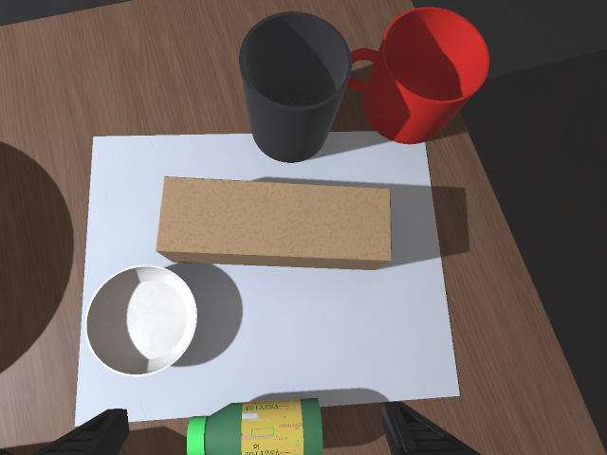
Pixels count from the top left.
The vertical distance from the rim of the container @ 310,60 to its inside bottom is 10.9 centimeters.
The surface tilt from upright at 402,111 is 1 degree.
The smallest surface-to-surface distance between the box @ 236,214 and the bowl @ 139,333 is 0.9 centimeters.
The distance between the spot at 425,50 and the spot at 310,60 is 13.4 centimeters.
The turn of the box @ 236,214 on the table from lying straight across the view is 2 degrees.
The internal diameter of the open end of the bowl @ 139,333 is 8.9 centimeters.
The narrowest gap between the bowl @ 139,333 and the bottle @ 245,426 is 4.4 centimeters.
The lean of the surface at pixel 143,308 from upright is 90 degrees.
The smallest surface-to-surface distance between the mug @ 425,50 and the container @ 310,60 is 1.8 centimeters.
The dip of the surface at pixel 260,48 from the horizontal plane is 89 degrees.
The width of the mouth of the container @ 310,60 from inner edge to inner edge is 8.2 centimeters.
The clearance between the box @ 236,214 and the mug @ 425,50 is 7.7 centimeters.
